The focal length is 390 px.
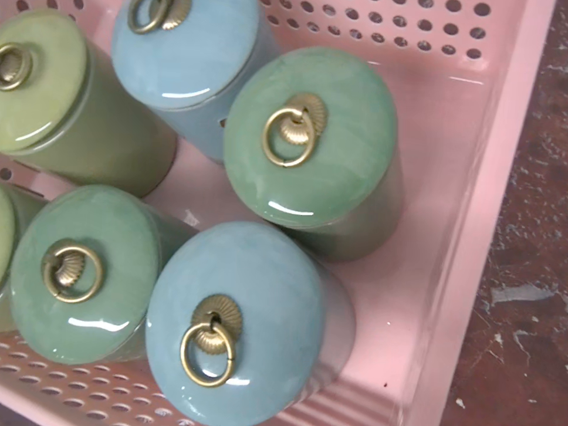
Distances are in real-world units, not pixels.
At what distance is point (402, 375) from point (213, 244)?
12.8cm

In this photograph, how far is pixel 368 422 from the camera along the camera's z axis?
212mm

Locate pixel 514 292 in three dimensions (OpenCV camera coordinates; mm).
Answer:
(132, 42, 207)

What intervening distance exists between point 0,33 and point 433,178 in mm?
253

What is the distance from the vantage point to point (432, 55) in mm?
244

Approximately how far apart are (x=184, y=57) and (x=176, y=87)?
0.013 metres

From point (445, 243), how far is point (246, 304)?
0.130 meters

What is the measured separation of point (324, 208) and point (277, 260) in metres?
0.028

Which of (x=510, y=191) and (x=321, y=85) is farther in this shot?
(x=510, y=191)

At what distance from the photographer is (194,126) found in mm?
227

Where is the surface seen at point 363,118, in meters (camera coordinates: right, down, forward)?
(0.034, -0.036, 0.166)

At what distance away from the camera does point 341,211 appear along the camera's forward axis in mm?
165

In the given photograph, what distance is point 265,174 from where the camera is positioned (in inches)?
6.84

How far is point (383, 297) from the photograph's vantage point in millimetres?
229

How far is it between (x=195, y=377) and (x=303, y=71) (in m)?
0.127

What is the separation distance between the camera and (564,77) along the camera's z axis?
0.756 ft

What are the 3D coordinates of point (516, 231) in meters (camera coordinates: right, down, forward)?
(0.137, 0.010, 0.216)

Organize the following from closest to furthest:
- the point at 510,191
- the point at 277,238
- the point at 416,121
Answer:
the point at 277,238
the point at 510,191
the point at 416,121

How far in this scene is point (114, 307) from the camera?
18.5 centimetres

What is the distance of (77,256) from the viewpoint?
188 millimetres

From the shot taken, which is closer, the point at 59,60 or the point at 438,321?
the point at 438,321

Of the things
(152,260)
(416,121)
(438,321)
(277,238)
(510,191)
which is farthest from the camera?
(416,121)

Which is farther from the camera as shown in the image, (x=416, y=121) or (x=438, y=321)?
(x=416, y=121)
